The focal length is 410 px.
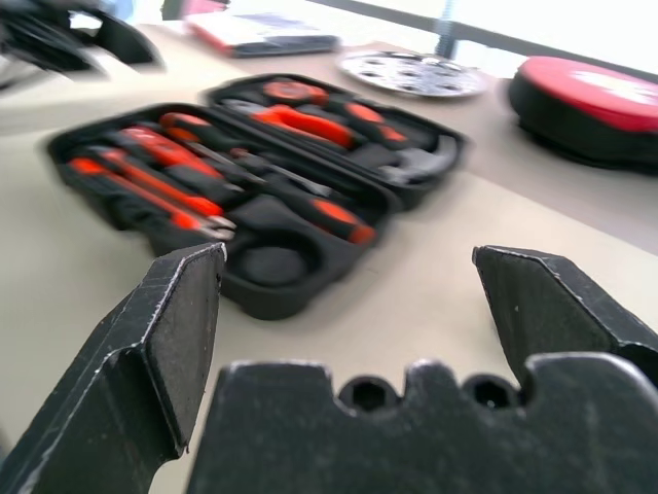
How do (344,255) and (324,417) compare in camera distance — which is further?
(344,255)

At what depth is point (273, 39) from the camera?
0.650 metres

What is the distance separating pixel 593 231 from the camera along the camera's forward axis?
0.338 metres

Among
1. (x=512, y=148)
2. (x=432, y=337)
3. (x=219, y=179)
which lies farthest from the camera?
(x=512, y=148)

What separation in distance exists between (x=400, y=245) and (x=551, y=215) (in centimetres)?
15.6

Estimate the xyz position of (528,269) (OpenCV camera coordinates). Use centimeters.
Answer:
(4.0, 0.5, 8.0)

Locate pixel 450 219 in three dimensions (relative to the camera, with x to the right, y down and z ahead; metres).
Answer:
(0.100, -0.018, 0.326)

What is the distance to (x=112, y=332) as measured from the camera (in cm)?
6.1

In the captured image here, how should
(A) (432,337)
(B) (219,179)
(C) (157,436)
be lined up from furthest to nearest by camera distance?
(B) (219,179) > (A) (432,337) > (C) (157,436)

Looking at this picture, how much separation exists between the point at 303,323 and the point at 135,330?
16.6 cm

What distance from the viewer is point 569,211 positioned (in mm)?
359

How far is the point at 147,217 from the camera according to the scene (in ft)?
0.797

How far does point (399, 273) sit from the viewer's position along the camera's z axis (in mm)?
266

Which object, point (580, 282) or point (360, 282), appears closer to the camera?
point (580, 282)

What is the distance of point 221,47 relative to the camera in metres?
0.603

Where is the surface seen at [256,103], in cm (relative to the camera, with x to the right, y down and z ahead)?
(-7.1, -14.1, 41.6)

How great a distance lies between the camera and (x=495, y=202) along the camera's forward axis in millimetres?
358

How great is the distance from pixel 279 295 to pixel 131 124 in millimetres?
239

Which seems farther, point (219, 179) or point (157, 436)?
point (219, 179)

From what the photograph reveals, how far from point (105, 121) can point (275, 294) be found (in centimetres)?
23.5

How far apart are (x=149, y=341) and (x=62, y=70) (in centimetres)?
34.1

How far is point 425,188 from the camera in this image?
319 millimetres

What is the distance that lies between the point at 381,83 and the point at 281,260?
42.3 cm
